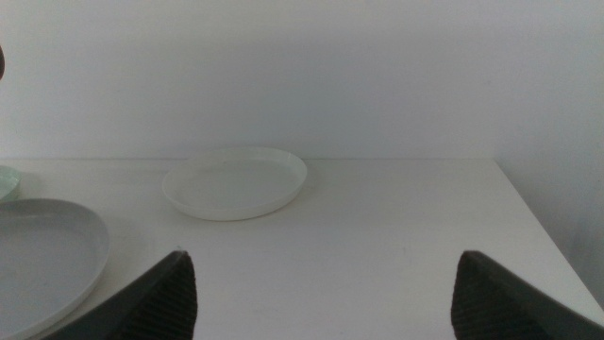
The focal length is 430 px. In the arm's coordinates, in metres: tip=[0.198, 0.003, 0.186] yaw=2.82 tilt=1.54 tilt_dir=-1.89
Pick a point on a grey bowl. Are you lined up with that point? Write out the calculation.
Grey bowl: pixel (38, 255)
Going straight down, the gripper lands: below the picture
Offset right in the picture ≈ -0.284 m
Offset up in the picture ≈ 0.271 m
Picture right, in the arm's axes = (cos(yaw), sin(yaw)) = (cos(2.82), sin(2.82)) = (-0.949, 0.316)
Picture up, in the arm's axes = (-sin(yaw), cos(yaw)) = (-0.316, -0.949)
Move = offset right × picture right + offset up × picture up = -0.284 × (-0.949, 0.316) + 0.271 × (-0.316, -0.949) = (0.184, -0.347) m
Target = tip + move = (0.198, 0.003) + (0.184, -0.347) = (0.382, -0.344) m
Distance to move = √(0.184² + (-0.347)²) = 0.393 m
Lined up (within 0.02 m)? 0.393 ≥ 0.02, so no
